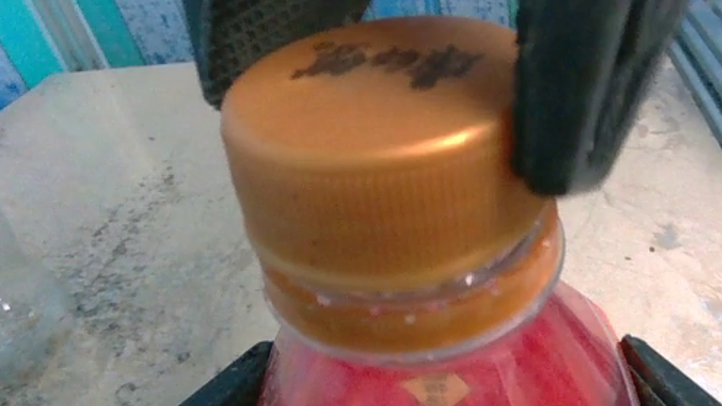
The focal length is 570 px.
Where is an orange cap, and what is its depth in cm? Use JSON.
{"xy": [369, 143], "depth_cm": 4.6}
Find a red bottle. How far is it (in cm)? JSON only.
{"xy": [446, 384], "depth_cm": 6.3}
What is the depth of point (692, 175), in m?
0.39
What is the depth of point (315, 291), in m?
0.05
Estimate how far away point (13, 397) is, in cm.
30.2
